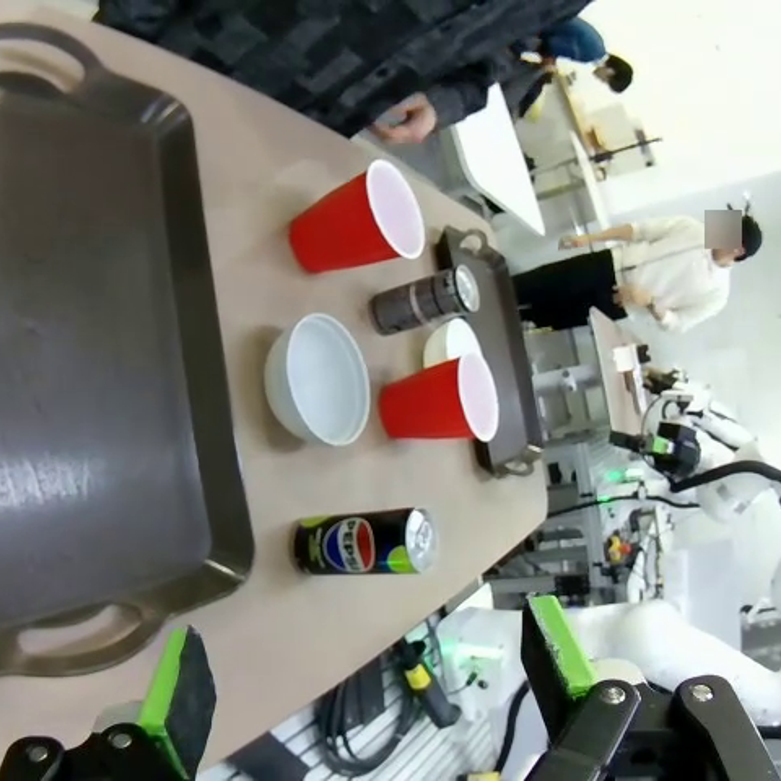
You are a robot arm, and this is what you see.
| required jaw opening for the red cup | 8 cm |
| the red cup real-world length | 14 cm |
